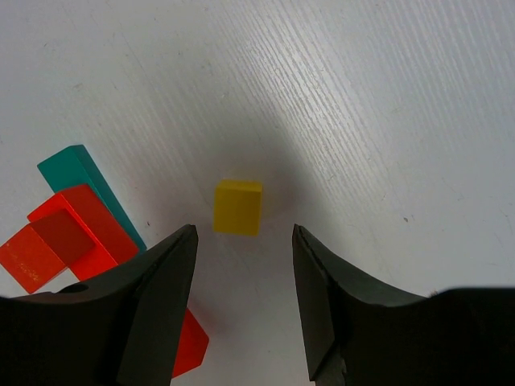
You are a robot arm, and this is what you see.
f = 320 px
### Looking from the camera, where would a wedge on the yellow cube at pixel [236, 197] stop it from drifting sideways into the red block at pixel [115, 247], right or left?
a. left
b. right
a.

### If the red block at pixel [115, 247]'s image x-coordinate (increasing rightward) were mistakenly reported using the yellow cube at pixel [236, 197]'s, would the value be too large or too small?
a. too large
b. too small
a.

